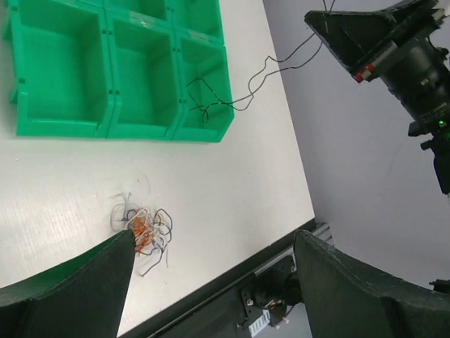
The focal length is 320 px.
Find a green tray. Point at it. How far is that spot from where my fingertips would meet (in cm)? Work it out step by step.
Where the fingertips would meet: pixel (213, 236), depth ≈ 14.9 cm
Green tray: pixel (61, 92), depth ≈ 47.9 cm
Forward = object depth - fingertip depth = 47.9 - 14.9 = 33.0 cm
Right of the fingertips ≈ -23.5 cm
Down from the fingertips ≈ -17.9 cm
Distance = √(forward² + right² + down²) = √(33.0² + (-23.5)² + (-17.9)²) = 44.3 cm
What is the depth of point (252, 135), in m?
0.761
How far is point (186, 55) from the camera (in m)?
0.608
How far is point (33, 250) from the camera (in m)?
0.441
